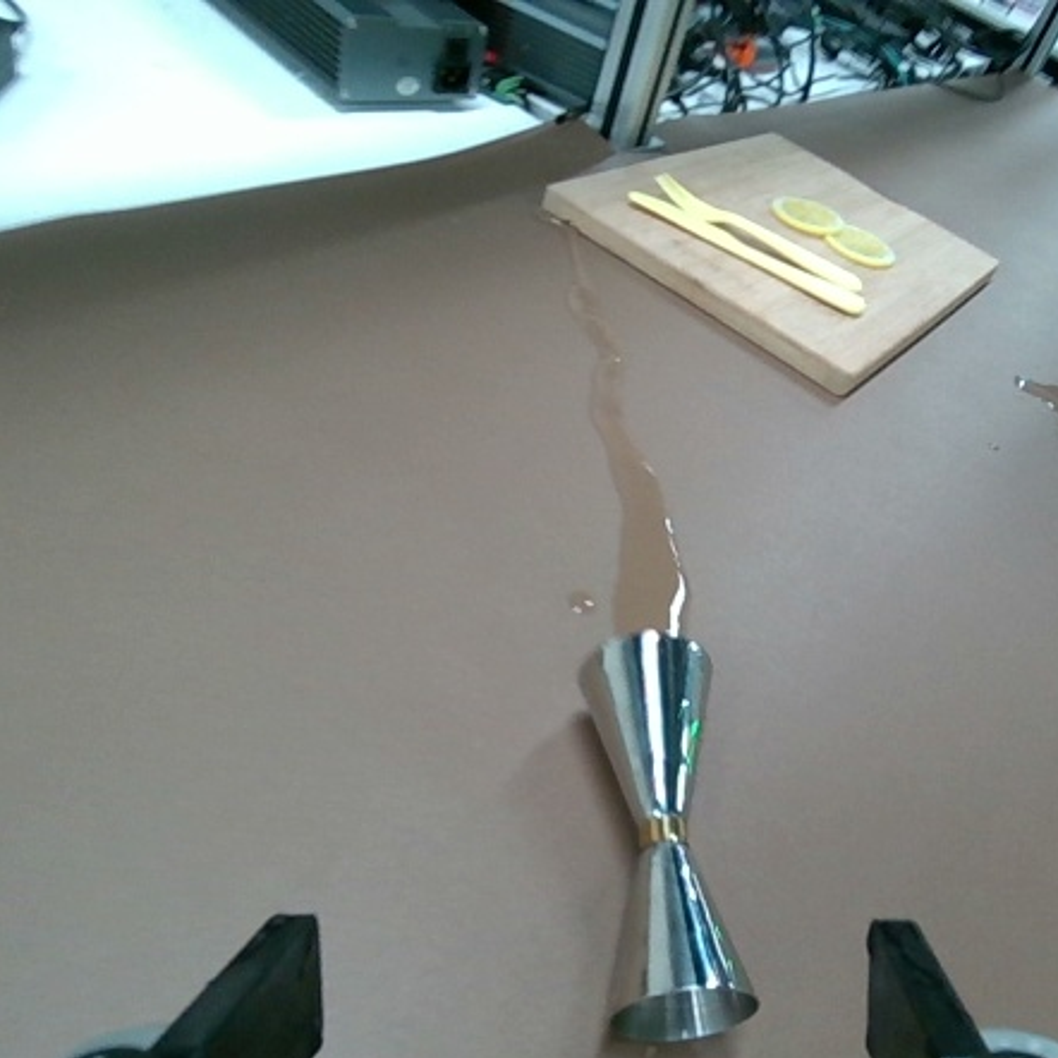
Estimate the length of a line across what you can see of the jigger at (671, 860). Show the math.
True span ≈ 13.5 cm
Edge pixels: (652, 630), (686, 1040)
Span in pixels = sqrt((686 - 652)^2 + (1040 - 630)^2) = 411 px
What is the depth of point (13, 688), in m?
0.276
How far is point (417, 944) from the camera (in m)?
0.262
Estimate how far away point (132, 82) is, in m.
0.564
